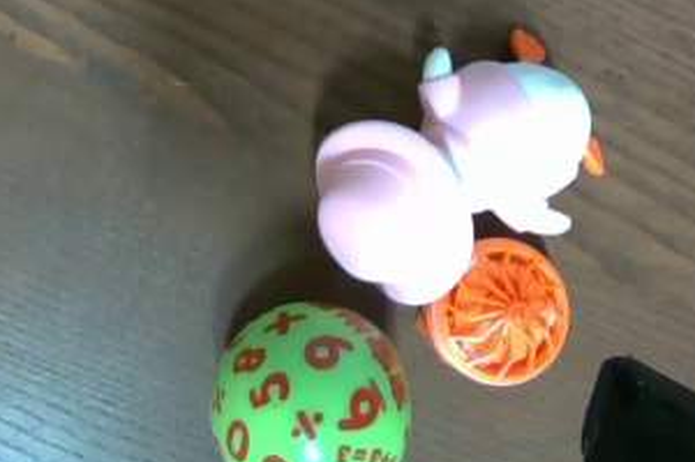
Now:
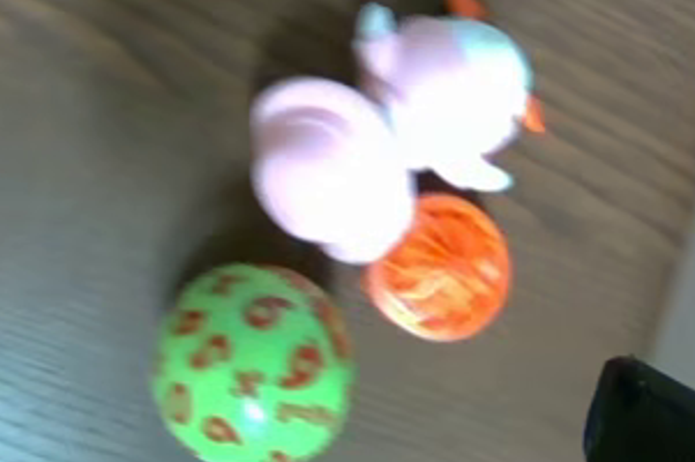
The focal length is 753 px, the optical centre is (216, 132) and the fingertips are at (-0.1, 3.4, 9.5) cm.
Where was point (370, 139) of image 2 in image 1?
[433, 182]
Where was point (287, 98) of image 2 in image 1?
[350, 139]
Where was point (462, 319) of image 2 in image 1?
[520, 365]
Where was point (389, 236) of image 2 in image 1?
[448, 279]
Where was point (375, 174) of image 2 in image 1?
[436, 216]
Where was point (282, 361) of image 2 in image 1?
[342, 402]
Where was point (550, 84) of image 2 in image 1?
[615, 128]
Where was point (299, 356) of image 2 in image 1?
[358, 398]
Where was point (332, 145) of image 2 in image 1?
[394, 187]
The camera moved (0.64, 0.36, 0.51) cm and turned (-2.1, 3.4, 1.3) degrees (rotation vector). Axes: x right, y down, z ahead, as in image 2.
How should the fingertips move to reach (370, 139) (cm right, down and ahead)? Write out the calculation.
Same point in image 1: (433, 182)
Lens distortion: small
Without the rotation = (433, 182) rotated by (2.1, -3.4, -1.3) degrees = (386, 149)
Parallax in x = 386 - 370 = 16 px
Pixels from centre = 386 - 216 = 170 px
Depth = (focal length × move right - pixels from centre × move ahead) / parallax = (753 × 0.64 - 170 × 0.51) / 16 = (481.92 - 86.7) / 16 = 395.22 / 16 = 24.7 cm
Right of the camera = (x - centre x) × depth / focal length = (370 - 216) × 24.7 / 753 = 5.1 cm
Down from the camera = (y - centre y) × depth / focal length = (139 - 132) × 24.7 / 753 = 0.2 cm
Offset = (right, down, depth) - fingertips = (5.1, 0.2, 24.7) - (-0.1, 3.4, 9.5) = (5.2, -3.2, 15.2) cm
Between the fingers? no
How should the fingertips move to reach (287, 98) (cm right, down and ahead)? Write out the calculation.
Same point in image 1: (350, 139)
Lens distortion: small
Without the rotation = (350, 139) rotated by (2.1, -3.4, -1.3) degrees = (304, 109)
Parallax in x = 304 - 287 = 17 px
Pixels from centre = 304 - 216 = 88 px
Depth = (focal length × move right - pixels from centre × move ahead) / parallax = (753 × 0.64 - 88 × 0.51) / 17 = (481.92 - 44.88) / 17 = 437.04 / 17 = 25.7 cm
Right of the camera = (x - centre x) × depth / focal length = (287 - 216) × 25.7 / 753 = 2.4 cm
Down from the camera = (y - centre y) × depth / focal length = (98 - 132) × 25.7 / 753 = -1.2 cm
Offset = (right, down, depth) - fingertips = (2.4, -1.2, 25.7) - (-0.1, 3.4, 9.5) = (2.5, -4.6, 16.2) cm
Between the fingers? no
